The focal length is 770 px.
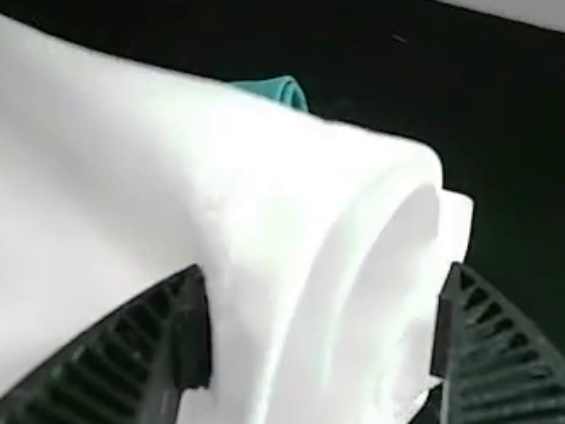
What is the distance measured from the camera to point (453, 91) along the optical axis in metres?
0.34

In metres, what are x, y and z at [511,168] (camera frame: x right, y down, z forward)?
(0.098, -0.019, 0.337)

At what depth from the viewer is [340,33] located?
322mm

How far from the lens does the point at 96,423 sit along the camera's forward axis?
96 mm

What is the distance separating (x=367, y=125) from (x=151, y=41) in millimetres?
93

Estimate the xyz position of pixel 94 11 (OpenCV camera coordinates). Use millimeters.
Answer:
(-69, -74, 278)

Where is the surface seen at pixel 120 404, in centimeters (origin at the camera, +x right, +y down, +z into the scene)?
(-2.1, 2.4, 9.9)

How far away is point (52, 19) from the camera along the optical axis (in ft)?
0.88

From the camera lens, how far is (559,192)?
344 mm

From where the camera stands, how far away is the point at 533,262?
1.067ft

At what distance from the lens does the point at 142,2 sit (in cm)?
28.8

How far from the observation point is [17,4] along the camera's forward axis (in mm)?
266

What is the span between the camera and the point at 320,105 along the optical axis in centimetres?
30.7

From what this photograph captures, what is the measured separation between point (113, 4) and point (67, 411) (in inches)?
8.48

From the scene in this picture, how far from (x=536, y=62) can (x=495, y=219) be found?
8.9 cm
